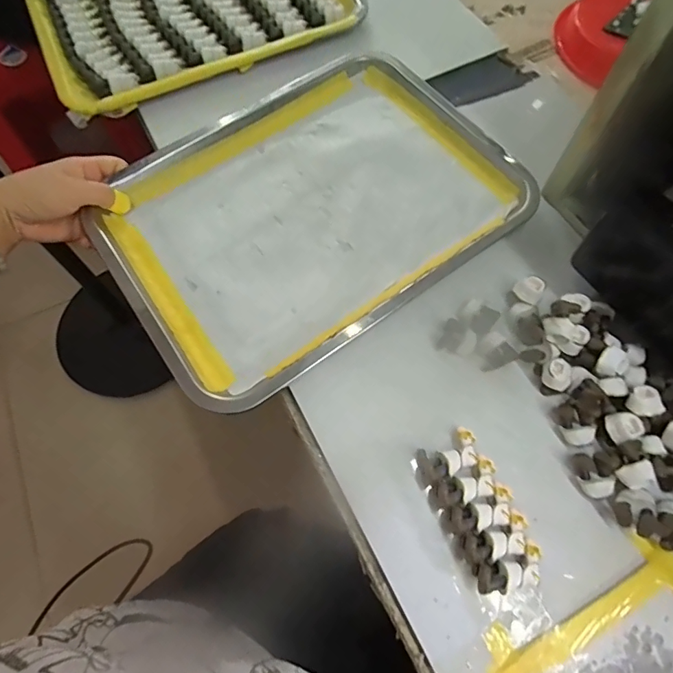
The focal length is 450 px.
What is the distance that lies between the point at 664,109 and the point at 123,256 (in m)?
0.443

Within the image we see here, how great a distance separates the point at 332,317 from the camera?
36.5 centimetres

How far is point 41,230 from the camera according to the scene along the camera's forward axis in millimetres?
398

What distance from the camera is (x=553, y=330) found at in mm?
334

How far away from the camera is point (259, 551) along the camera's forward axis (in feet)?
1.671

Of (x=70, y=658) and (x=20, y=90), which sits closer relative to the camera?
(x=70, y=658)

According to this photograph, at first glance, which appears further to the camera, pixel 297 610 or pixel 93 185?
pixel 297 610

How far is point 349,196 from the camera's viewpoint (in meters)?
0.413

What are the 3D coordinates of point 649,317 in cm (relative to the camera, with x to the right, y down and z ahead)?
(25.0, -1.5, 35.7)

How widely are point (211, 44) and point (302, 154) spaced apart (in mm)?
179

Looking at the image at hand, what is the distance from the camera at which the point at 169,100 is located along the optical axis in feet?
1.581

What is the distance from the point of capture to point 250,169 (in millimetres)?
430

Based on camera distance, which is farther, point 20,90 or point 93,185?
point 20,90

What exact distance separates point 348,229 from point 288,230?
0.178ft

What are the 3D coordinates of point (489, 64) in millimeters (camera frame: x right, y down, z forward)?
(172, -305, 500)

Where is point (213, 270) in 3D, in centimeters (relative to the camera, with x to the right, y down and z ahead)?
(-10.5, -5.7, 38.3)

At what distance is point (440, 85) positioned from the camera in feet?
1.587

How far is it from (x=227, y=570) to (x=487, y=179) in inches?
19.41

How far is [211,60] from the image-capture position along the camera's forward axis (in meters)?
0.478

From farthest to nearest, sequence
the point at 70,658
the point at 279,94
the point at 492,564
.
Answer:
the point at 279,94, the point at 492,564, the point at 70,658

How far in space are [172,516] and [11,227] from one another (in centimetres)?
84.2

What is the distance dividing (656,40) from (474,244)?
0.546 feet

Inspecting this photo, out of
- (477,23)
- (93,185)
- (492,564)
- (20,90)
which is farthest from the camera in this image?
(20,90)
